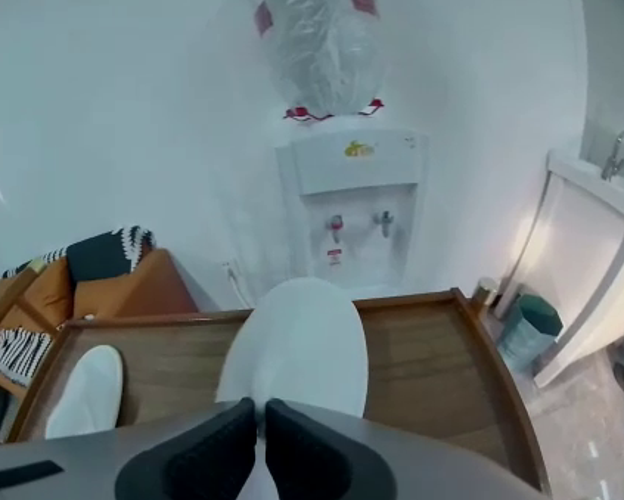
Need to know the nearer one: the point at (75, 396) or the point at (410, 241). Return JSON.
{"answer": "point at (75, 396)"}

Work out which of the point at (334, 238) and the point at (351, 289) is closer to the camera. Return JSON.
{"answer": "point at (334, 238)"}

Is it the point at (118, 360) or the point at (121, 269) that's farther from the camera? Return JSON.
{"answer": "point at (121, 269)"}

